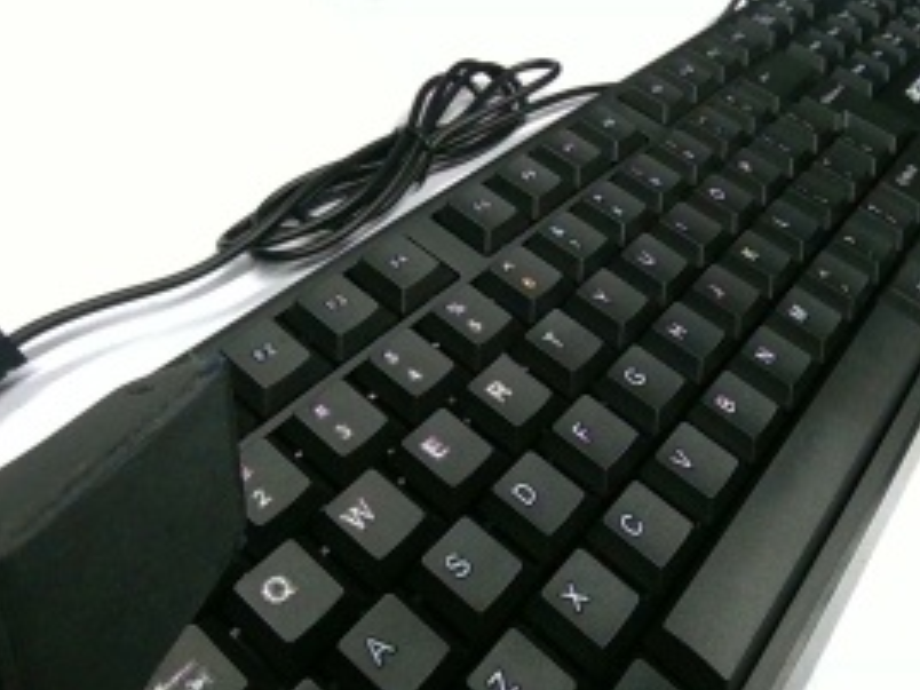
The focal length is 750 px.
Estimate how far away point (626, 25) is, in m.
0.309
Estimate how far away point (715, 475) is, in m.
0.149
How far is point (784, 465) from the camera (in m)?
0.155
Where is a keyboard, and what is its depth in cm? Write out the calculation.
Position in the image: (588, 393)
Edges: (331, 261), (864, 531)
Size in pixels = √((864 − 331)² + (531 − 261)²) = 597 px
True size ≈ 13.1 cm
Depth = focal length × true size / size in pixels = 750 × 13.1 / 597 = 16.5 cm
